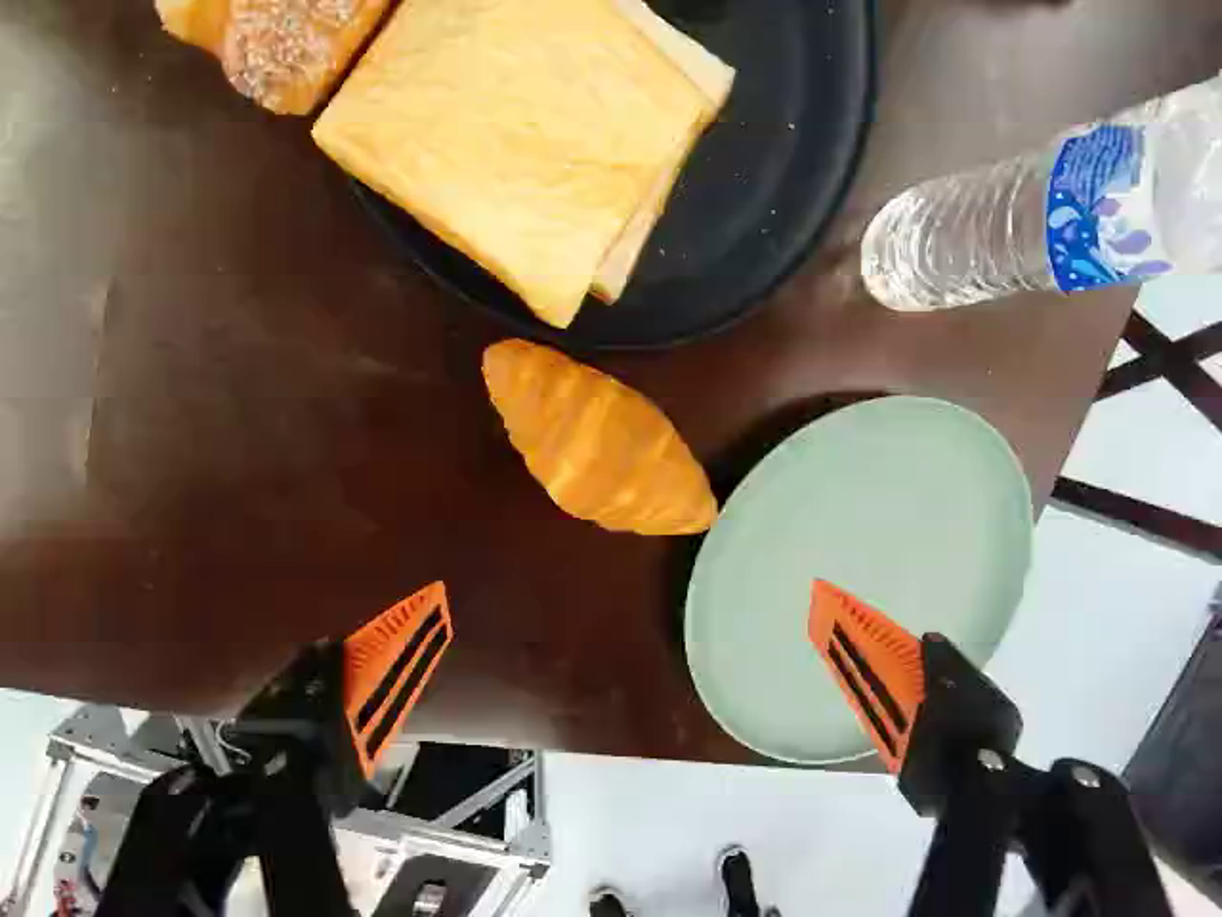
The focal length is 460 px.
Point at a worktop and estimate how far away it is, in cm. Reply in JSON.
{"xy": [230, 438], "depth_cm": 20.7}
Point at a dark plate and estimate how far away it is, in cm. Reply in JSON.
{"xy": [776, 211], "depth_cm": 22.9}
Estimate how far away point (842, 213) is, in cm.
24.4
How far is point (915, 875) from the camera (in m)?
1.768
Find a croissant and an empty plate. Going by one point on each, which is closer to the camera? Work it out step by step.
Croissant: at (600, 438), depth: about 20.4 cm
Empty plate: at (879, 509), depth: about 29.2 cm
Depths: 20.4 < 29.2
Answer: croissant
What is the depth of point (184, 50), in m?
0.166
